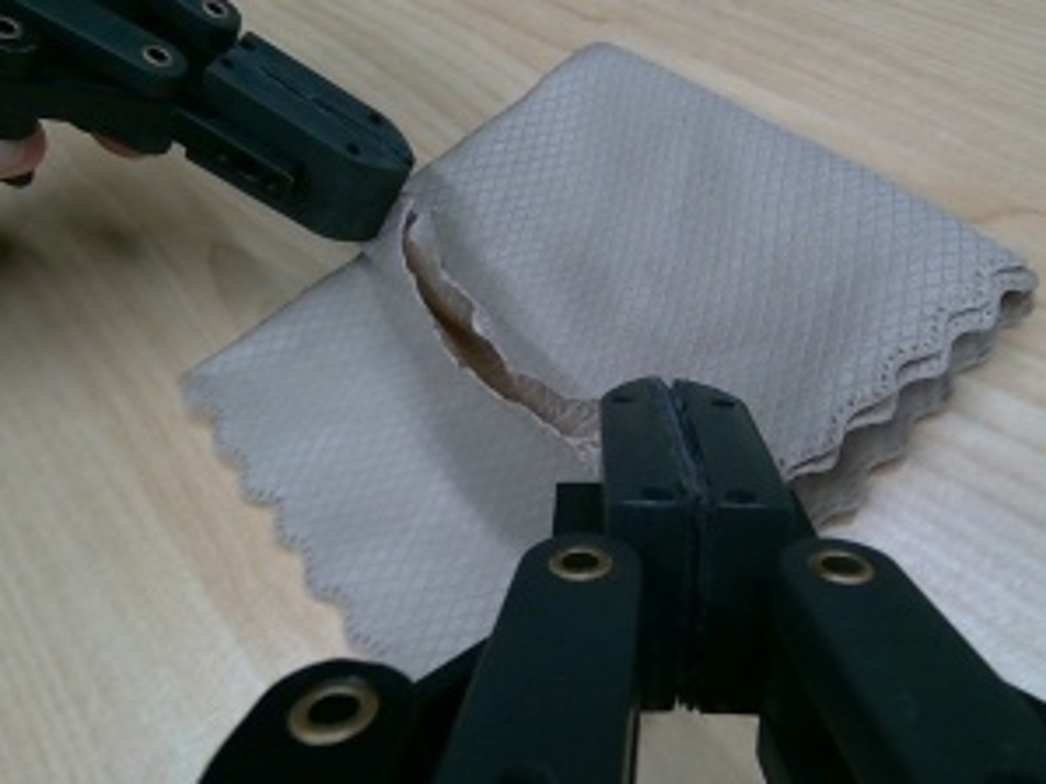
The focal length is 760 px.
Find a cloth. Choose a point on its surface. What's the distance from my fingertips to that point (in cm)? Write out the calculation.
Where the fingertips would meet: at (664, 464), depth ≈ 11.2 cm
Cloth: at (634, 236), depth ≈ 16.5 cm
Forward = object depth - fingertip depth = 16.5 - 11.2 = 5.3 cm
Right of the fingertips ≈ -0.2 cm
Down from the fingertips ≈ -4.6 cm
Straight-line distance = sqrt(forward^2 + right^2 + down^2) = sqrt(5.3^2 + (-0.2)^2 + (-4.6)^2) = 7.0 cm
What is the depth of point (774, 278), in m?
0.14
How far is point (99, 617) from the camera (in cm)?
14.9
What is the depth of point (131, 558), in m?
0.15
